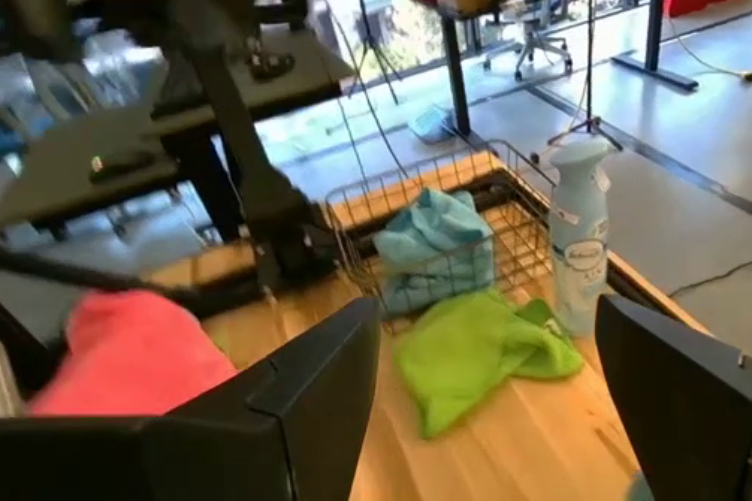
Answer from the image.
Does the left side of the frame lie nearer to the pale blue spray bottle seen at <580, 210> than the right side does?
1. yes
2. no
2
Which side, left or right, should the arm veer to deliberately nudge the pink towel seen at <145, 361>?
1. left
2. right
1
